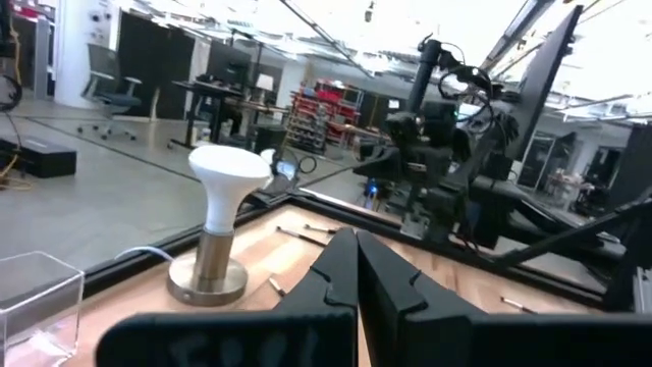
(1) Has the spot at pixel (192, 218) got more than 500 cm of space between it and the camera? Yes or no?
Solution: No.
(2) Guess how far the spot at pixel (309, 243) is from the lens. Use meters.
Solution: 0.485 m.
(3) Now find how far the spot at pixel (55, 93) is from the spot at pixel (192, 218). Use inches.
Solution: 121.3 in.
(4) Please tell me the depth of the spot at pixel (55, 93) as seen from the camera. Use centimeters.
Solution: 371.5 cm.
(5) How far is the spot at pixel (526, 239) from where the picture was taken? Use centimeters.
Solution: 68.5 cm.
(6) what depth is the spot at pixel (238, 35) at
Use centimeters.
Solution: 404.6 cm.
